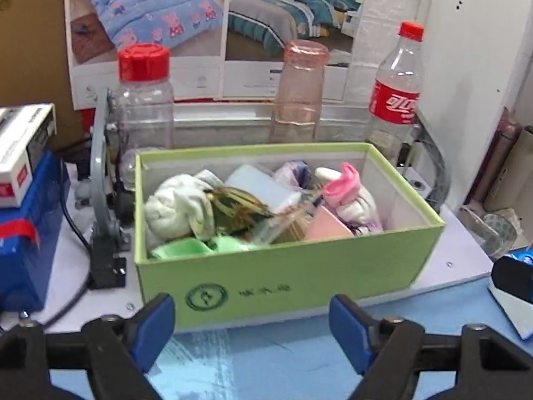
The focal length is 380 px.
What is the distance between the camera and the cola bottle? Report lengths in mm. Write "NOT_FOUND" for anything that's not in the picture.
423mm

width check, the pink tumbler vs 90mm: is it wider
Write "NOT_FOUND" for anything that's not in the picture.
No

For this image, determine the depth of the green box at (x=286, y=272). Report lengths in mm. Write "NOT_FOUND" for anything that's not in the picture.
311mm

